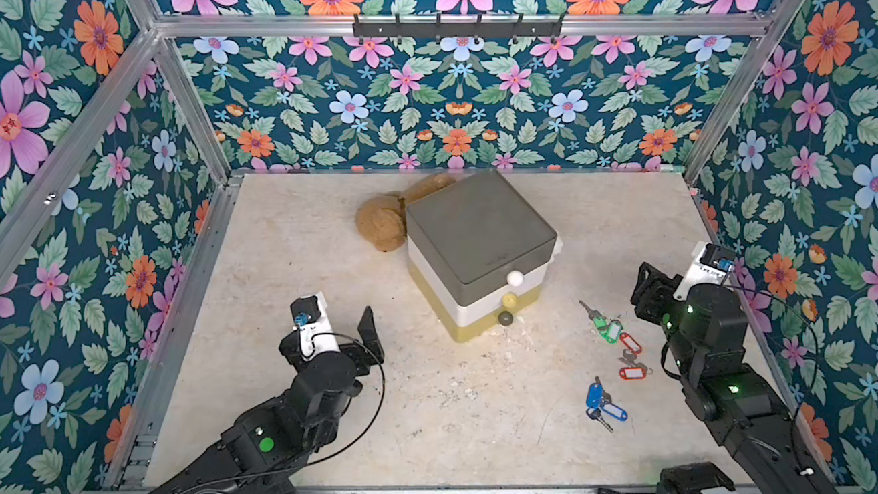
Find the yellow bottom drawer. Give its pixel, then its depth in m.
(467, 333), 0.934 m
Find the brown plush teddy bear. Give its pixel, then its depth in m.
(381, 216), 0.993 m
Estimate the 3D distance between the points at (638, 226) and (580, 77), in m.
0.366
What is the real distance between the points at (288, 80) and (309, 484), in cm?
79.1
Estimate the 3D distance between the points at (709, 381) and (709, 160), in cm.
78.2
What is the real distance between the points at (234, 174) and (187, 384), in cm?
54.5
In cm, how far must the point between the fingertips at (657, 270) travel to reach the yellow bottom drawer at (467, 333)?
35.7
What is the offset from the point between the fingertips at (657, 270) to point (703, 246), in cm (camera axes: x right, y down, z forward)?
1.2, -4.6, -11.1
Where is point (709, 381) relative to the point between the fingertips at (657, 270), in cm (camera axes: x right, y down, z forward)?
-3.8, 10.8, -21.4
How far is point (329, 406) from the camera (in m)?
0.569
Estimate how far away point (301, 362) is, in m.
0.694
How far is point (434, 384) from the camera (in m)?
0.895
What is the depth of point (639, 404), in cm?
87.3
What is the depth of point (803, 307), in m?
0.909
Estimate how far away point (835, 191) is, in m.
0.834
